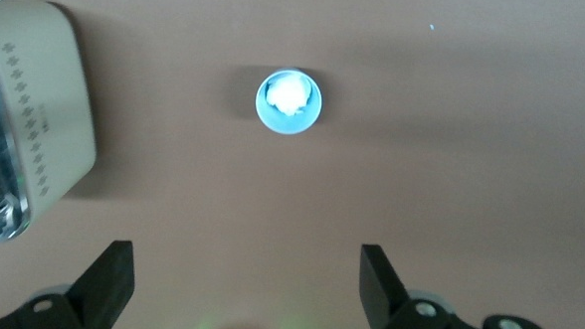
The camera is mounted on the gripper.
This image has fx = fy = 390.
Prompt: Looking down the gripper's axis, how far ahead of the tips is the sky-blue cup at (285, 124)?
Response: Something like 338 millimeters.

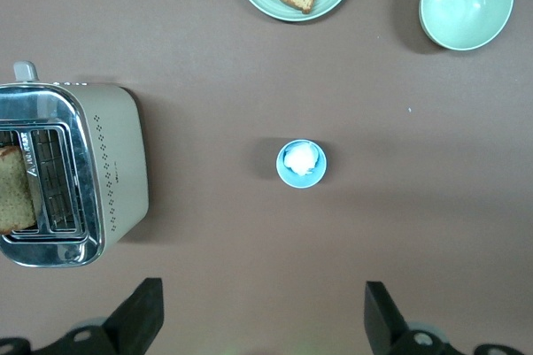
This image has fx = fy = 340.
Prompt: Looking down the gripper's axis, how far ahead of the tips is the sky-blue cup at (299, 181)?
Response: Something like 416 millimeters.

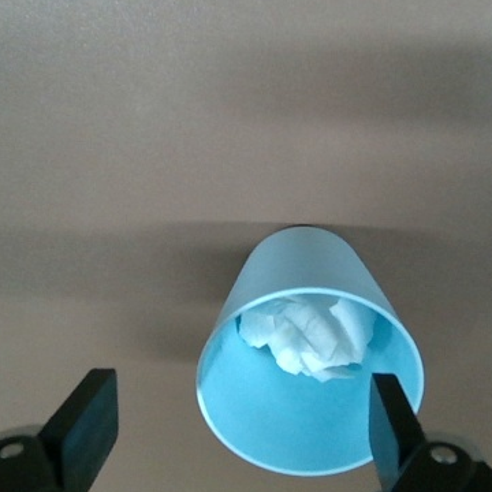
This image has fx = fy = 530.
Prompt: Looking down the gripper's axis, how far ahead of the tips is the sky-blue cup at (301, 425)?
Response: Something like 43 millimeters.

